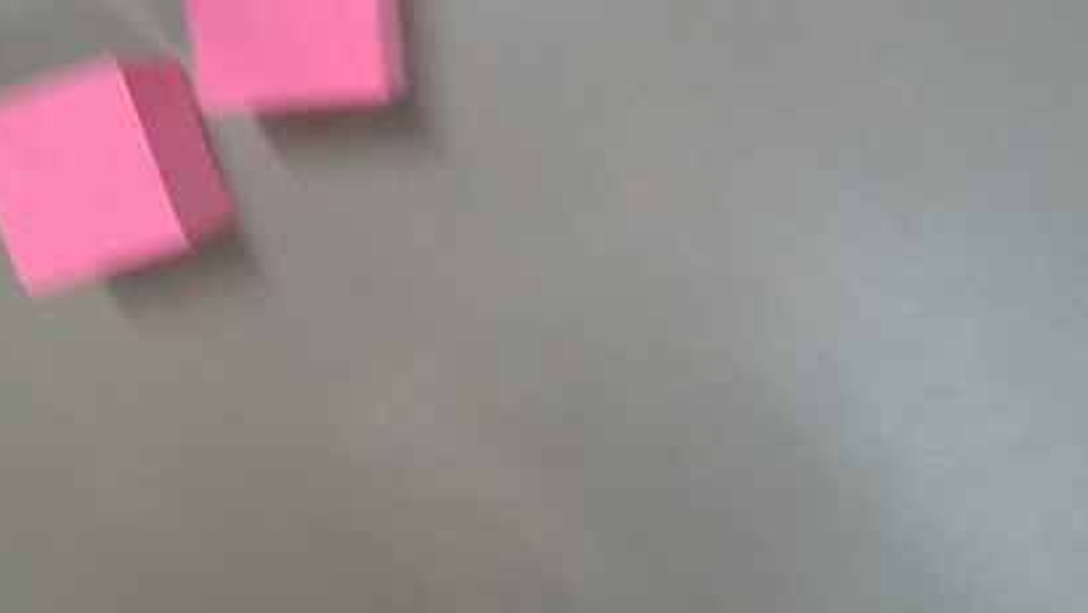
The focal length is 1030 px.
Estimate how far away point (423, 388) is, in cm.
40.8
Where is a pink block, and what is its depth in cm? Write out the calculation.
Pixel: (88, 152)
Edges: (61, 71), (129, 267)
Span in the image = √((129 - 61)² + (267 - 71)²) = 207 px
Physical span ≈ 6.5 cm
Distance = focal length × physical span / span in the image = 1030 × 6.5 / 207 = 32.3 cm
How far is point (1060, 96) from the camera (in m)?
0.373
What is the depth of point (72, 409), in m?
0.415
